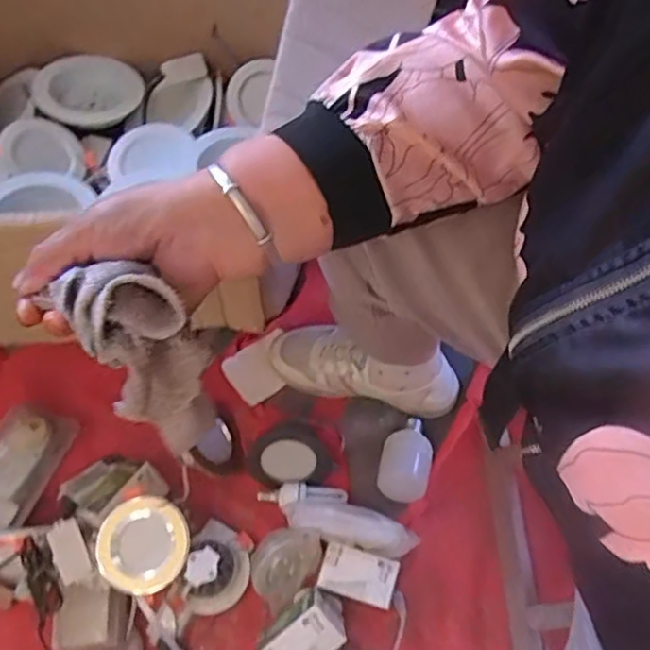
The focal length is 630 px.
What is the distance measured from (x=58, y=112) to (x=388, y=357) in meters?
0.550

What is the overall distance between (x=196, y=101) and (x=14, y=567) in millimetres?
622

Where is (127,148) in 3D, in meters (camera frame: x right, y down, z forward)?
(-0.246, -0.219, 0.796)

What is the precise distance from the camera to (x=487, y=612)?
27.92 inches

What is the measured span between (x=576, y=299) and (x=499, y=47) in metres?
0.143

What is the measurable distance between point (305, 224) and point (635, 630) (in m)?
0.239

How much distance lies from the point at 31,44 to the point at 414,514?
2.697 feet

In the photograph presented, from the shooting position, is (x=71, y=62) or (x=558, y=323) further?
(x=71, y=62)

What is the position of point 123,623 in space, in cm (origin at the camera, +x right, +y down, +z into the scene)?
(-21.5, 31.9, 68.3)

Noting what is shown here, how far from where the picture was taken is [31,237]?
0.595 m

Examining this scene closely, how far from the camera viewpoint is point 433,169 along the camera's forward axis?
1.135ft

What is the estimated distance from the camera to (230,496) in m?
0.778

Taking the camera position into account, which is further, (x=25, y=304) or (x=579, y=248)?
(x=25, y=304)

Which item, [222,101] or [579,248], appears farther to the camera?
[222,101]

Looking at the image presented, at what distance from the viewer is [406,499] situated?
73.4 cm

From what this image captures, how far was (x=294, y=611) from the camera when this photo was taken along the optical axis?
2.231ft

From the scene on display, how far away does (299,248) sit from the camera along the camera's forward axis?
35.1 centimetres

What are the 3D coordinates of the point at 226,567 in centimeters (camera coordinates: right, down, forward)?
(-10.6, 26.1, 68.5)

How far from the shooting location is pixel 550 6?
0.298m

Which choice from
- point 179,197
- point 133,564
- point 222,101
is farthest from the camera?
point 222,101

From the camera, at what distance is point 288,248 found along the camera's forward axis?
34.9cm

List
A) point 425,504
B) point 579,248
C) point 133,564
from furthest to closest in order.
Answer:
1. point 425,504
2. point 133,564
3. point 579,248

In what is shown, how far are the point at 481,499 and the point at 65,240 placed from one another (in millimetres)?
588
